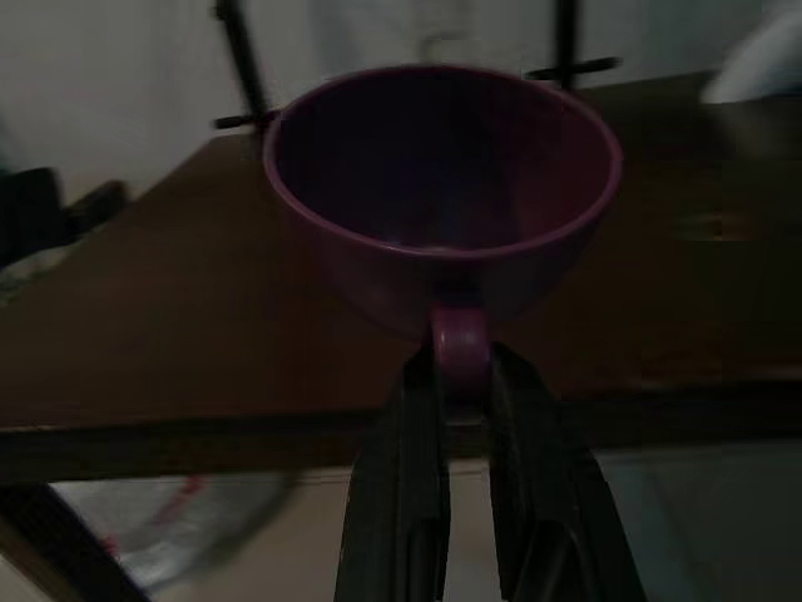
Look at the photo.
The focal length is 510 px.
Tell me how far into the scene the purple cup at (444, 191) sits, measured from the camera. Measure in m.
0.166 m
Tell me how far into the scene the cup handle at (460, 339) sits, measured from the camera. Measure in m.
0.096 m
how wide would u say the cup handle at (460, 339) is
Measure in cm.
1.0 cm
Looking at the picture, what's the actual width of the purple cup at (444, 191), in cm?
7.7 cm
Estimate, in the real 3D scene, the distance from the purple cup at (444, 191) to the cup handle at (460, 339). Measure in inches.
3.2 in
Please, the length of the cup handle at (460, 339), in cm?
2.0 cm
